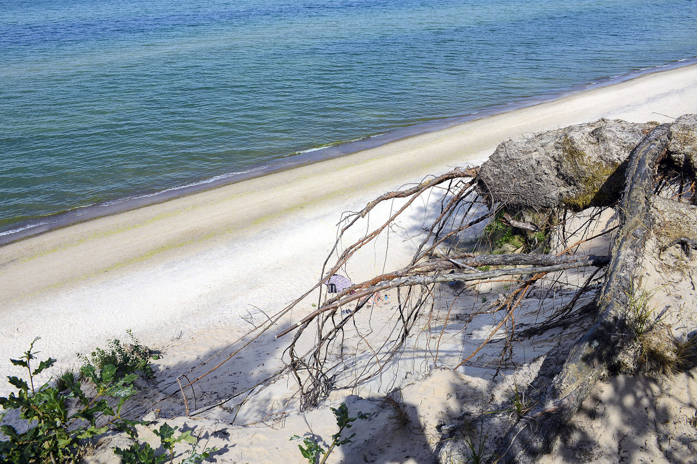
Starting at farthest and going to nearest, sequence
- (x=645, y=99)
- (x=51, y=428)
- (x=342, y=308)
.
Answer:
(x=645, y=99), (x=342, y=308), (x=51, y=428)

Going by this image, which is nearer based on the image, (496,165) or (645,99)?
(496,165)

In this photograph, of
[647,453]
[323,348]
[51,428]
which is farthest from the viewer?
[323,348]

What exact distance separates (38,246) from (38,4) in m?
67.2

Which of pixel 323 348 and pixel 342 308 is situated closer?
pixel 323 348

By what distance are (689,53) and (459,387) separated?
37321mm

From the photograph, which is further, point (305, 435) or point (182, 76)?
point (182, 76)

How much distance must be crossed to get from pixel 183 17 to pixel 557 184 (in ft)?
176

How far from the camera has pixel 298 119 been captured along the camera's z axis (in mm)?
19406

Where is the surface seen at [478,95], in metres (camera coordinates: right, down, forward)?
(6.99, -7.30, 22.09)

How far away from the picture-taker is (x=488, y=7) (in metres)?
51.9

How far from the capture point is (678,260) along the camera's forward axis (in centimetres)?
288

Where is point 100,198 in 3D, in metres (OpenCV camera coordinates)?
(-8.11, -1.11, 13.47)

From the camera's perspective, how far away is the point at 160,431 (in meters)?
3.20

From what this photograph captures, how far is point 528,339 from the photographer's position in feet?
13.1

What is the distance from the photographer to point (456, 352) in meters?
4.43

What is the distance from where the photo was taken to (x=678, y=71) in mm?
23203

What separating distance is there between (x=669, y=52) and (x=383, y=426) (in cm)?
3730

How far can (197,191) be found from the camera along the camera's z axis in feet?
45.0

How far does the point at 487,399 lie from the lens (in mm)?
3195

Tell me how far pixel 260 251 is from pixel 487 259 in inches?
305

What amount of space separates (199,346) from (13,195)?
1107 cm

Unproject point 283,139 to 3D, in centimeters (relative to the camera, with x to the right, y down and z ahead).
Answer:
(-277, -393, 1748)
